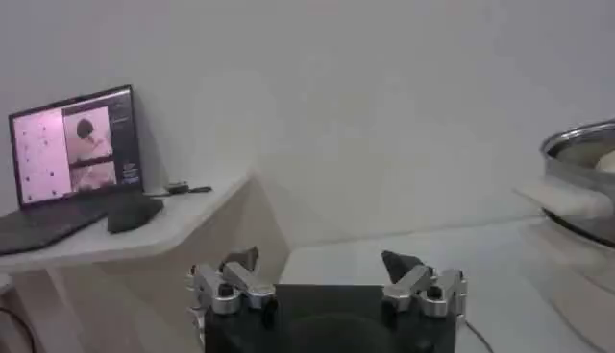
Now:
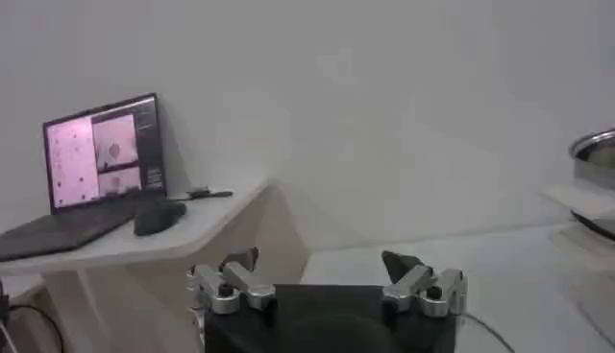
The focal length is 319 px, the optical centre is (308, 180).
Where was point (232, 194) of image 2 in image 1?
[211, 189]
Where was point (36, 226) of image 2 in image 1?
[0, 224]
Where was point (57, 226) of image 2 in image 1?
[25, 224]
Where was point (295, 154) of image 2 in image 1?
[276, 149]
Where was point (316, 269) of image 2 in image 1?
[298, 265]
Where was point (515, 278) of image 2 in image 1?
[489, 271]
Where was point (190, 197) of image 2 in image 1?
[168, 192]
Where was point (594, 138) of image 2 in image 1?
[564, 136]
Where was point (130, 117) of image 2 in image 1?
[104, 109]
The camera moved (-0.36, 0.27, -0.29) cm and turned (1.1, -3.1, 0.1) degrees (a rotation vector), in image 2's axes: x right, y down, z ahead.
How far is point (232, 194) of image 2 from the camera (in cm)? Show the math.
Match in image 1: (211, 189)
Lens distortion: small
Corrected for the turn = (211, 189) rotated by (-1.1, 3.1, -0.1) degrees = (230, 195)
Parallax in x = 230 - 232 = -2 px, too small to triangulate
Depth ≈ 62.3 cm
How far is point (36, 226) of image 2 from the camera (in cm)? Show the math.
Match in image 1: (0, 224)
Lens distortion: small
Corrected for the turn = (0, 224) rotated by (-1.1, 3.1, -0.1) degrees = (31, 228)
Parallax in x = 31 - 36 = -5 px, too small to triangulate
Depth ≈ 68.7 cm
